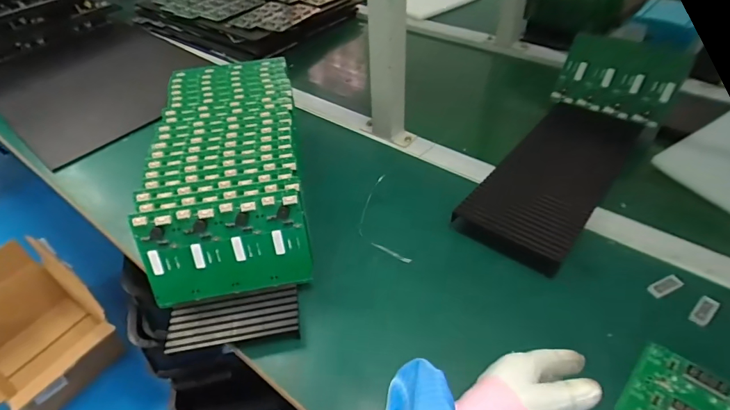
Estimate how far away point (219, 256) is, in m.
0.47
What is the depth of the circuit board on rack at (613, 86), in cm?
72.1
